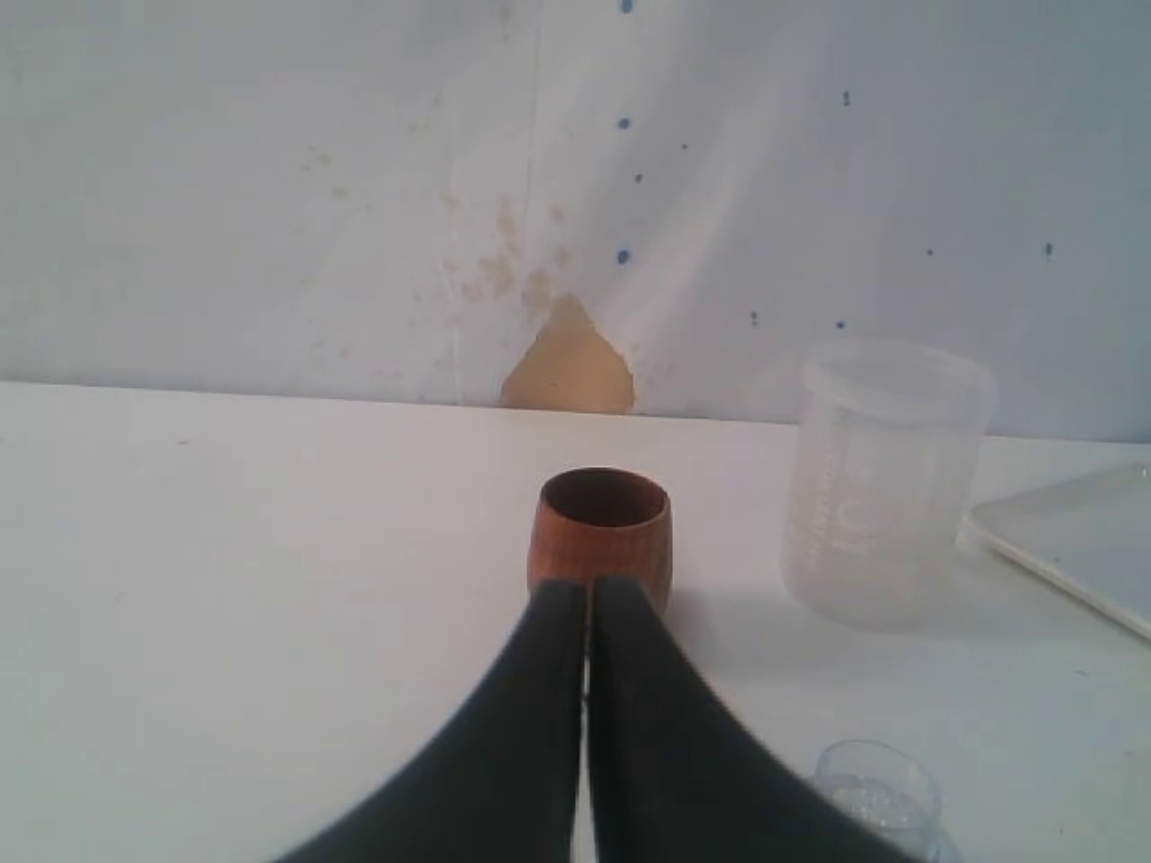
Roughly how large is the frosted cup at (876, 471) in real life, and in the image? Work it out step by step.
Actual size ≈ 16.6 cm
Endpoints: (840, 619), (909, 343)
Size in pixels = √((909 − 840)² + (619 − 343)²) = 284 px
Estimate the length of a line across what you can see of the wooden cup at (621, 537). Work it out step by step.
Actual size ≈ 6.9 cm
Endpoints: (535, 524), (671, 545)
Size in pixels = √((671 − 535)² + (545 − 524)²) = 138 px
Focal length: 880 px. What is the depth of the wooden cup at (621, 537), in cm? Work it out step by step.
Depth = focal length × actual size / size in pixels = 880 × 6.9 / 138 = 44.0 cm
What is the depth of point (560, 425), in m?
0.739
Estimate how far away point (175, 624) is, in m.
0.451
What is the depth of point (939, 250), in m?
0.714
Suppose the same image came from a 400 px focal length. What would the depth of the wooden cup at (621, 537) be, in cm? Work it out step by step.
Depth = focal length × actual size / size in pixels = 400 × 6.9 / 138 = 20.0 cm
